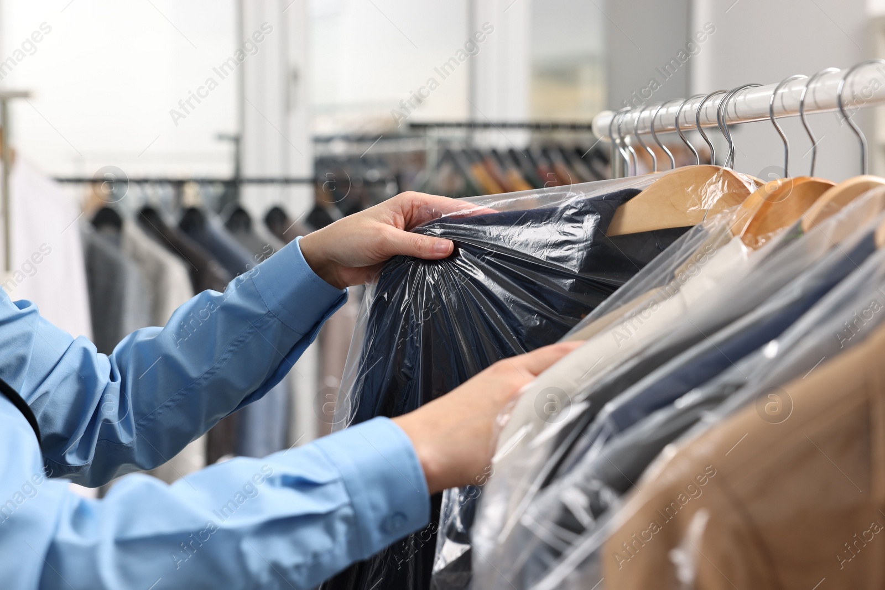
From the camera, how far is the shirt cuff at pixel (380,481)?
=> 0.960m
